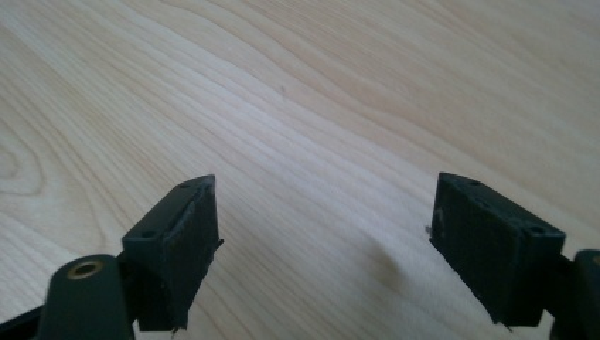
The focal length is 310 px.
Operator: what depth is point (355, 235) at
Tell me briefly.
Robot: The range from the camera to point (355, 235) is 13.0 cm.
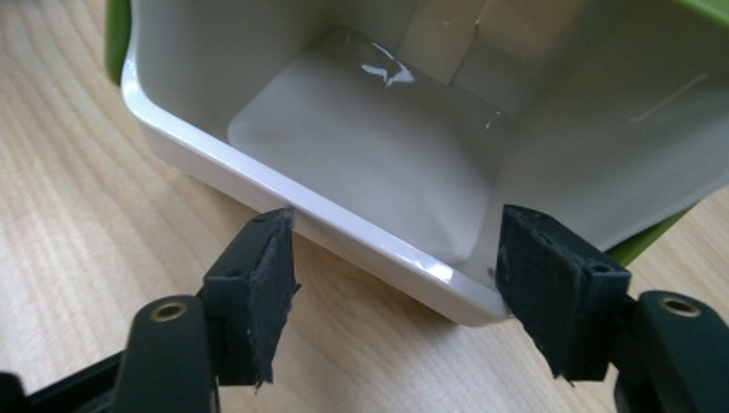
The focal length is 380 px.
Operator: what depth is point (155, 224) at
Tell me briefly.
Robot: The range from the camera to point (155, 224) is 14.9 cm.
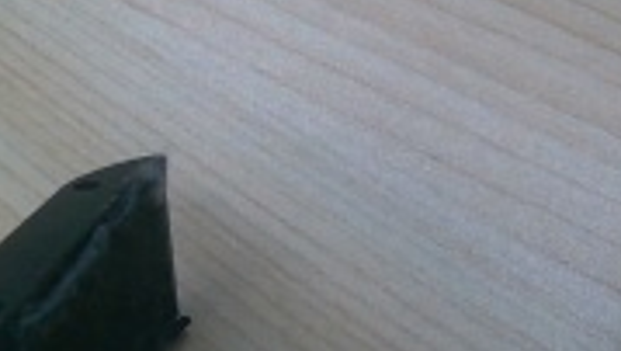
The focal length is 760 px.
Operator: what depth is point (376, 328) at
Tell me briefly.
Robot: The range from the camera to point (376, 328) is 11.2 cm.
